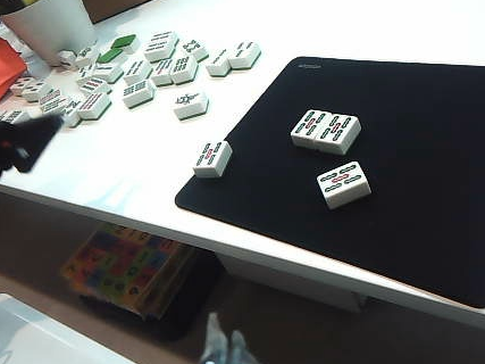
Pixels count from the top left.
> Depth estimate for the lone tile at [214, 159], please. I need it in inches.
23.5
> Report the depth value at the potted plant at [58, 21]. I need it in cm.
101.2
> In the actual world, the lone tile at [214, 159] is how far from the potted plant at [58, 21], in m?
0.604
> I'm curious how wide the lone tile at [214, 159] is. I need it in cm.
3.6
